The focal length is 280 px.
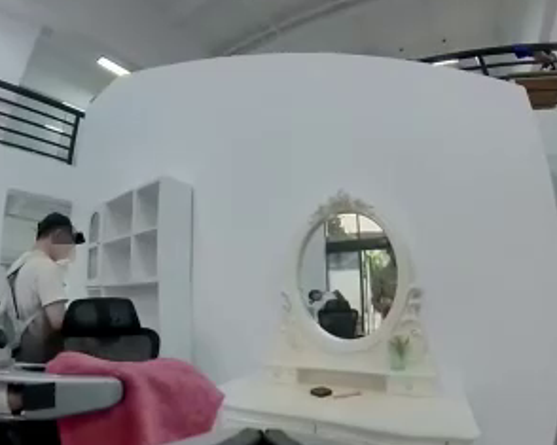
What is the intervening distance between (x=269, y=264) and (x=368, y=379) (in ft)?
2.521

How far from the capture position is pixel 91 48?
388.3 centimetres

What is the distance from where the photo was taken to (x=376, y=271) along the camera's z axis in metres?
1.239

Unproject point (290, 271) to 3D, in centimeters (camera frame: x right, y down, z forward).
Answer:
(6.2, 23.8, 138.2)

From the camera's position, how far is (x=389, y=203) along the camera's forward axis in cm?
127.7

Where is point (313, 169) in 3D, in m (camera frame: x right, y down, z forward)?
(0.182, -0.278, 1.509)

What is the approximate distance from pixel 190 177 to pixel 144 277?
0.763 meters

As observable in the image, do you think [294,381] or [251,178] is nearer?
[294,381]

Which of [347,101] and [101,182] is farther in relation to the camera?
[101,182]

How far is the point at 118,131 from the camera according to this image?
2706 mm

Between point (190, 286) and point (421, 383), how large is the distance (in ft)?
4.690

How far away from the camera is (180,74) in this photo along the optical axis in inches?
92.49

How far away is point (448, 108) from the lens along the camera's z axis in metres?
1.252

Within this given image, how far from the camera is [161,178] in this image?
1.753m

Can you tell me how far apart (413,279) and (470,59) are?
3328 millimetres

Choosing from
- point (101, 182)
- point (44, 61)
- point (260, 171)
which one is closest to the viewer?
point (260, 171)

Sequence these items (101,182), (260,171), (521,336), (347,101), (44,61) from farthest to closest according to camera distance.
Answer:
(44,61) → (101,182) → (260,171) → (347,101) → (521,336)

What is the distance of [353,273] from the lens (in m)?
1.288

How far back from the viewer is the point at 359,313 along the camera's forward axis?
122.5cm

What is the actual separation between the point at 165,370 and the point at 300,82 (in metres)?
1.776

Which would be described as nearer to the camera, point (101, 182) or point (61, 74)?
point (101, 182)

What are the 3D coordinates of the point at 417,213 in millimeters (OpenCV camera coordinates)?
(608, -57, 1208)

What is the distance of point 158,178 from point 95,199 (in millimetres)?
1458
